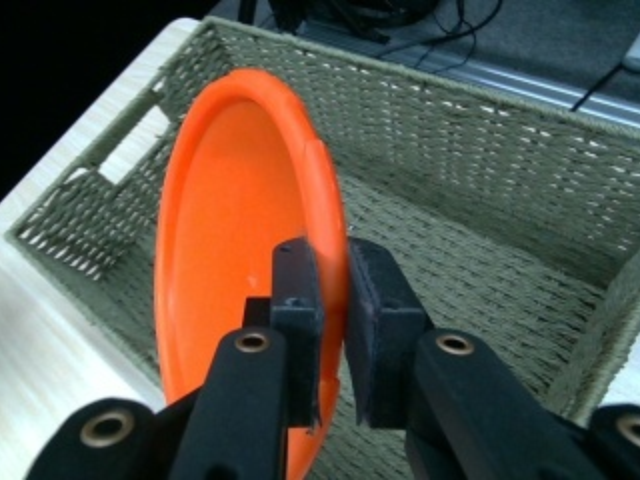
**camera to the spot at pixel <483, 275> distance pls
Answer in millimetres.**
346 millimetres

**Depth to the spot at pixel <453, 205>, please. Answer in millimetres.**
377 millimetres

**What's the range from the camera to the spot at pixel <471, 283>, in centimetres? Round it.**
34 centimetres

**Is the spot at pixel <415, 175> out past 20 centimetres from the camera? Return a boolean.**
True

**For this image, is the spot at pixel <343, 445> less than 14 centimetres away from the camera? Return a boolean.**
False

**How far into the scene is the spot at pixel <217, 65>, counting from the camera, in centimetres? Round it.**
41 centimetres

